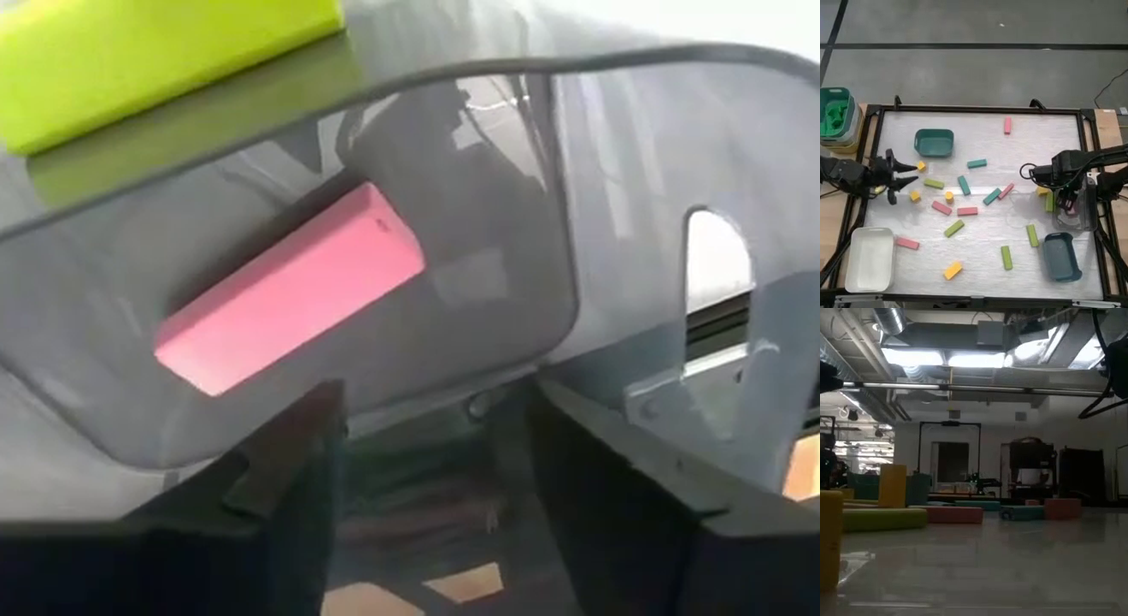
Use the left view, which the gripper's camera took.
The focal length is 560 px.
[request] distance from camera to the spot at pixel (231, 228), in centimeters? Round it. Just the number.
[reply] 15
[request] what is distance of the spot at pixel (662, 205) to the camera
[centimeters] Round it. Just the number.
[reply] 17
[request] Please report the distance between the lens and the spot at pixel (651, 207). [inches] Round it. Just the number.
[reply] 7
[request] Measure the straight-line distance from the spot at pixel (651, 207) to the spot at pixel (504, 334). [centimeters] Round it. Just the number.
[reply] 6
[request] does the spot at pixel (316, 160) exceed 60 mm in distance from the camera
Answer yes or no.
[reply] Yes.
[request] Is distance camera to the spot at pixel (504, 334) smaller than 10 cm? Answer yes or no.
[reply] No.
